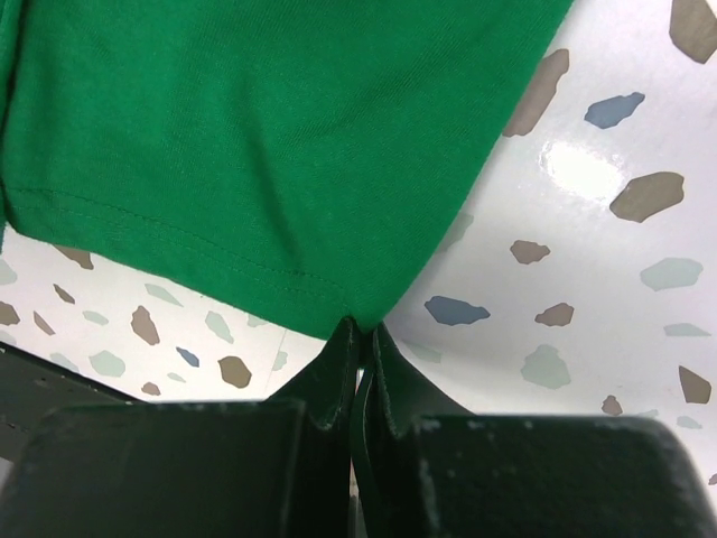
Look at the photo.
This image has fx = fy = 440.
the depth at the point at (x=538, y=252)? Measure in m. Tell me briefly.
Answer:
Maybe 0.122 meters.
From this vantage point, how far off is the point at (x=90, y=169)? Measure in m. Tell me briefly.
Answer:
Approximately 0.136 meters.
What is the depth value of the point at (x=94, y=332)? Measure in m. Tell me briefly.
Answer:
0.188 meters.
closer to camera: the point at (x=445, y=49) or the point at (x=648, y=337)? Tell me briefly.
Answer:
Looks like the point at (x=445, y=49).
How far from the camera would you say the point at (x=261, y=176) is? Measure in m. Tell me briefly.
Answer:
I'd say 0.125 meters.
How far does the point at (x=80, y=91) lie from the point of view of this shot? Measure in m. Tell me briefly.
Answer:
Estimated at 0.122 meters.
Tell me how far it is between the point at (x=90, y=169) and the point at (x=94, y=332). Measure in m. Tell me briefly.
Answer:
About 0.083 meters.
